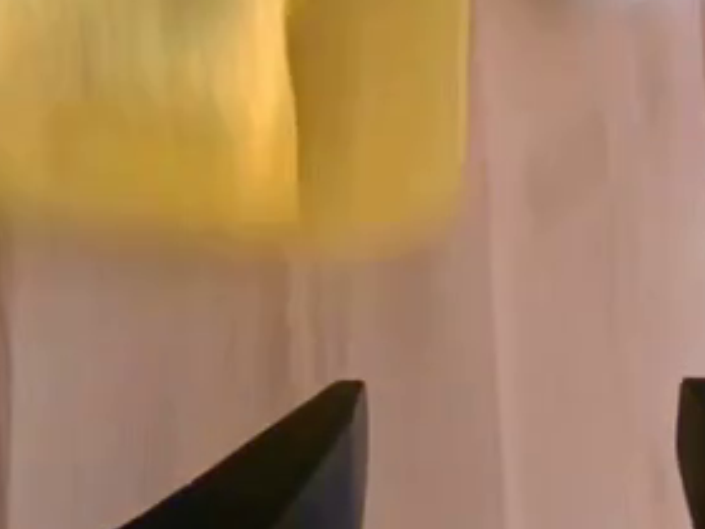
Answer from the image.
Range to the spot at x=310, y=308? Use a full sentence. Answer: The depth at the spot at x=310, y=308 is 24.4 centimeters.
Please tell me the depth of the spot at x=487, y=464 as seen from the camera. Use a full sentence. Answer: The spot at x=487, y=464 has a depth from the camera of 24.7 centimeters.
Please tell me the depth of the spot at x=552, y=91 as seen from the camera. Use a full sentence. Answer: The depth at the spot at x=552, y=91 is 27.4 centimeters.
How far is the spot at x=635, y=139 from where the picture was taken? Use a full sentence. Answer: Measured from the camera, the spot at x=635, y=139 is 27.8 centimeters away.
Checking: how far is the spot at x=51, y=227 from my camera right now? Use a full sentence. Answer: The distance from the camera to the spot at x=51, y=227 is 23.3 centimeters.
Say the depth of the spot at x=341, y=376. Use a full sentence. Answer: The camera sees the spot at x=341, y=376 at a depth of 24.2 centimeters.
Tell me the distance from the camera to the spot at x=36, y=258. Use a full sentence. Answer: Seen from the camera, the spot at x=36, y=258 lies at a depth of 23.1 centimeters.
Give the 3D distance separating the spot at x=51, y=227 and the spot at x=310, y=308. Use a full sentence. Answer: The distance of the spot at x=51, y=227 from the spot at x=310, y=308 is about 7.4 centimeters.
